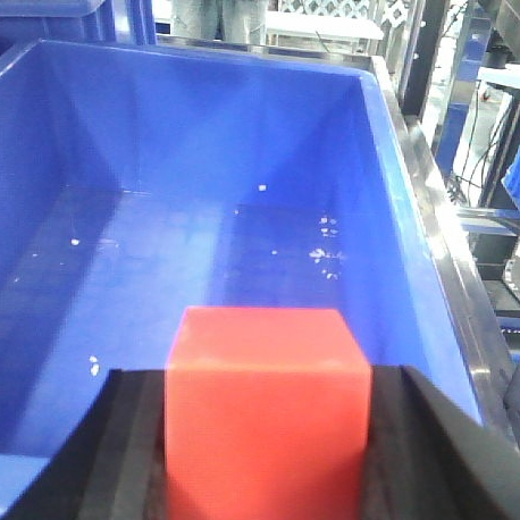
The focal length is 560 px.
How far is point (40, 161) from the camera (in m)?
0.582
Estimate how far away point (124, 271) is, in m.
0.554
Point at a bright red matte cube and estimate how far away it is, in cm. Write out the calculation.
Pixel: (268, 385)
Edges: (166, 426), (367, 426)
Span in pixels = 367 - 166 = 201 px
Physical span: about 3.3 cm
Depth = focal length * physical span / span in pixels = 560 * 3.3 / 201 = 9.2 cm
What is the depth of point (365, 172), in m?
0.477
